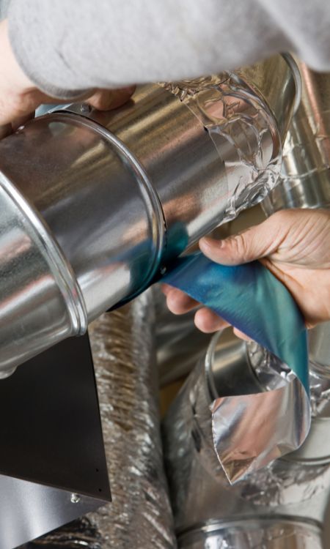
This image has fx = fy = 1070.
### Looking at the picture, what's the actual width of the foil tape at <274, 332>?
78 millimeters

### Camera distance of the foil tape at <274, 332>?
780 millimeters

